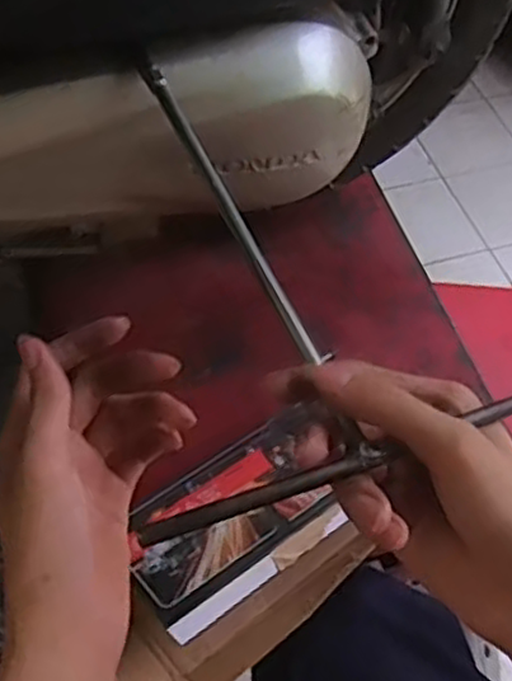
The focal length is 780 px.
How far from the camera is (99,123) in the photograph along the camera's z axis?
457 mm

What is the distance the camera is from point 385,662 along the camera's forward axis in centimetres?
51.5

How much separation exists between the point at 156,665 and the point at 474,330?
2.907ft

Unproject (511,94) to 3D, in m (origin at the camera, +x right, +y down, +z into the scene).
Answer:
(0.599, -0.576, 1.805)

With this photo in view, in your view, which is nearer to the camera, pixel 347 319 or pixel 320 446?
pixel 320 446

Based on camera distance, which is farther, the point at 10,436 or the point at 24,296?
the point at 24,296

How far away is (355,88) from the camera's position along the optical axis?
19.95 inches

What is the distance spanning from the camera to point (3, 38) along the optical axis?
41.8cm

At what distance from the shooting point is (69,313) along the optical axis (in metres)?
0.768

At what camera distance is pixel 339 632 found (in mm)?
531

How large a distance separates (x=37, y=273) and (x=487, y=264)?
3.132 ft

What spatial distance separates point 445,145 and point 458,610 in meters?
1.455

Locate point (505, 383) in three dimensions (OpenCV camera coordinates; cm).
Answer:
(39.2, 6.7, 121.1)

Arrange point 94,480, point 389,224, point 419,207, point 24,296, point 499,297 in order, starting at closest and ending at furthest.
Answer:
point 94,480 → point 24,296 → point 389,224 → point 499,297 → point 419,207

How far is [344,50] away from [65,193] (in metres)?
0.198

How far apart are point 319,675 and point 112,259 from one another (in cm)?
43.7

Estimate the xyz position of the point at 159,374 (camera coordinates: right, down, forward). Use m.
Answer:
(-0.044, 0.016, 0.360)

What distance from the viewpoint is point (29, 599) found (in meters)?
0.303

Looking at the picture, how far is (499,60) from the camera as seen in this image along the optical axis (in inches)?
70.74

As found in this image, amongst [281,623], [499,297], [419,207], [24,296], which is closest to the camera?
[281,623]

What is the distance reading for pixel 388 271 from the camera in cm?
79.5

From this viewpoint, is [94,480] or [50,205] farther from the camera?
[50,205]

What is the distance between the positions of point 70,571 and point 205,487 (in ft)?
0.891
